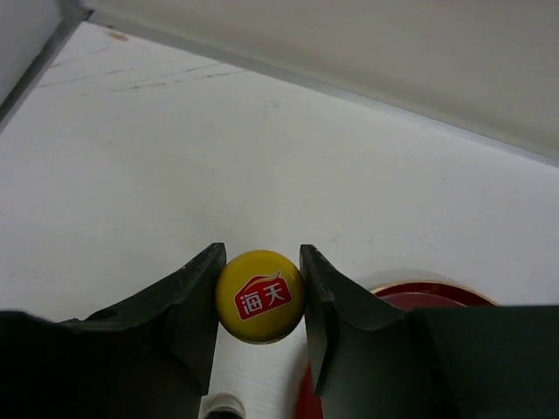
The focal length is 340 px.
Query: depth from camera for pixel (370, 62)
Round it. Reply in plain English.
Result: The camera is 45 cm from pixel (370, 62).
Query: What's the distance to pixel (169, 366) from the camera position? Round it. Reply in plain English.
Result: Pixel (169, 366) sits about 7 cm away.
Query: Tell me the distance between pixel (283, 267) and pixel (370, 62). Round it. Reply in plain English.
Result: Just about 41 cm.
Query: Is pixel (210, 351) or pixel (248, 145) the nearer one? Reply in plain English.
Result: Pixel (210, 351) is nearer.
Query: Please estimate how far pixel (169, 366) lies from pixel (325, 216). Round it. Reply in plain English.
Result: Straight line: 36 cm.
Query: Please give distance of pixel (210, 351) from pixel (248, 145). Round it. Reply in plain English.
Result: Straight line: 35 cm.
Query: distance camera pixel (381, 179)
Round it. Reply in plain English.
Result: About 44 cm.
